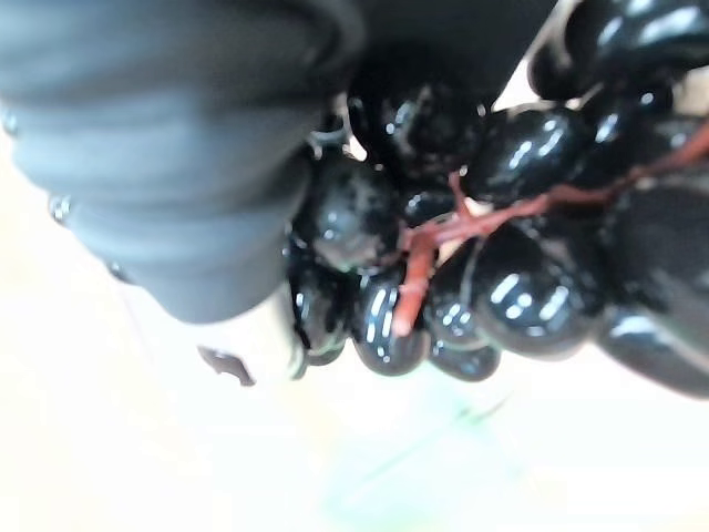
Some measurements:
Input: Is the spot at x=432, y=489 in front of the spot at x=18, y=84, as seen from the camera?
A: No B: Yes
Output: A: No
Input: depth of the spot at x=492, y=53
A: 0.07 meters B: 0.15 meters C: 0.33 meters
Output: A: 0.07 meters
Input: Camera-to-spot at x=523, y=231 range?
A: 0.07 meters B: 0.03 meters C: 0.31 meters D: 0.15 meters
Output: A: 0.07 meters
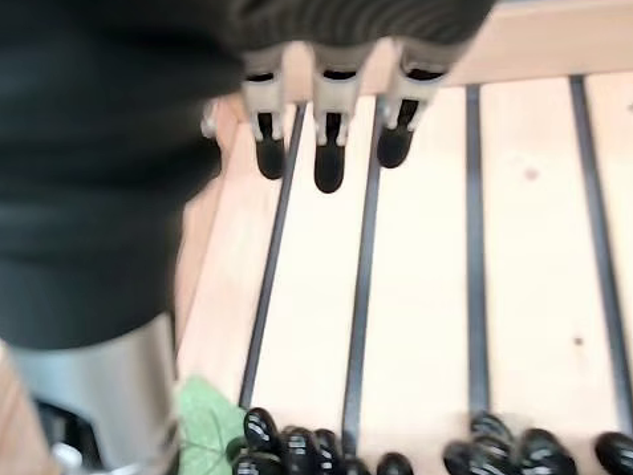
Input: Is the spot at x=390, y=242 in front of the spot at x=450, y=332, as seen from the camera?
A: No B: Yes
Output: A: No
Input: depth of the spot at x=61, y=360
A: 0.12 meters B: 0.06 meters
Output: B: 0.06 meters
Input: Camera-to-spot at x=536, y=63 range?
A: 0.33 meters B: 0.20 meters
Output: A: 0.33 meters
